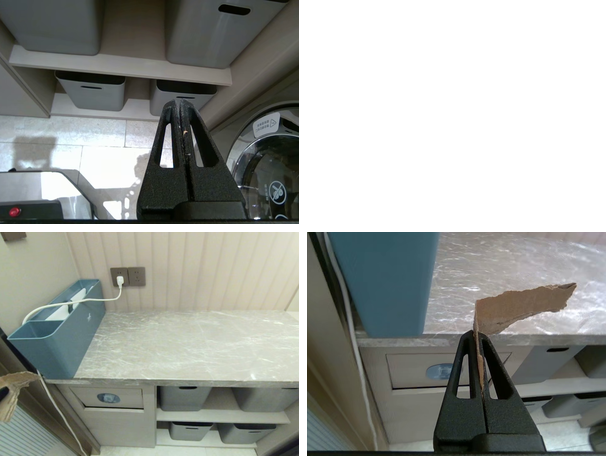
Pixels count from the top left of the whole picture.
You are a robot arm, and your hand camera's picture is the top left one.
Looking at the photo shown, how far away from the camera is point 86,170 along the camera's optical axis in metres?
0.963

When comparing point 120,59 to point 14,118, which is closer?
point 120,59

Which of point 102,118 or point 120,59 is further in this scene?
point 102,118

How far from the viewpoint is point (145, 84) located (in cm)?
113.1

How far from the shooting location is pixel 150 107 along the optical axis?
1048mm

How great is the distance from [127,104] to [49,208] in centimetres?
57.2

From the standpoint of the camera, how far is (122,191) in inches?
37.44

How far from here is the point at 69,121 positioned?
3.408 ft

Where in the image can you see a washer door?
(297, 174)

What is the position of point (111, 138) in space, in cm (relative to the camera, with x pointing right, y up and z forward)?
(-18.9, -13.1, 103.9)

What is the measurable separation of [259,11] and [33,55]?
64.6 cm

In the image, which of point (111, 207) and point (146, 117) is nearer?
point (111, 207)

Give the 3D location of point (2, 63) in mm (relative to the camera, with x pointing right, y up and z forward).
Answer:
(-422, 141, 611)

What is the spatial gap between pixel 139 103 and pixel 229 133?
50.4 cm

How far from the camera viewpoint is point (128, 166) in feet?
3.268

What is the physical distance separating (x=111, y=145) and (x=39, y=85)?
1.355 ft

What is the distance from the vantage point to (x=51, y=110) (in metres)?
1.006

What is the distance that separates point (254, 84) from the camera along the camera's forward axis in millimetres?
604
